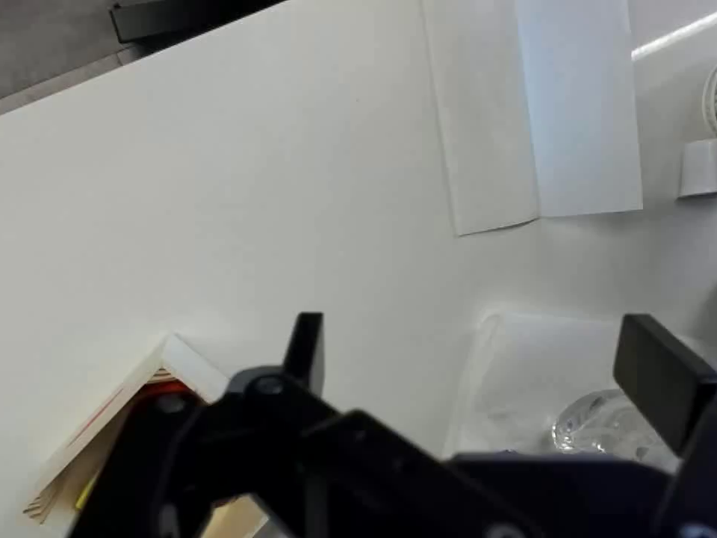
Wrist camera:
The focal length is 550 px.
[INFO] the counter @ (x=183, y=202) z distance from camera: 39.8 centimeters
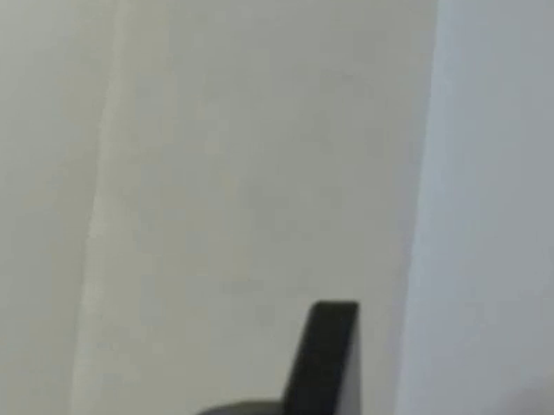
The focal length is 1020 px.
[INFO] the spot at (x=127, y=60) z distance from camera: 24.8 centimeters
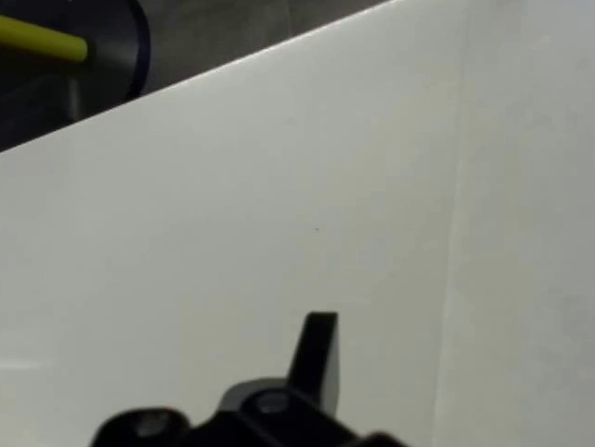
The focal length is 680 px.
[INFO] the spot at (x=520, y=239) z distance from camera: 22.2 centimeters
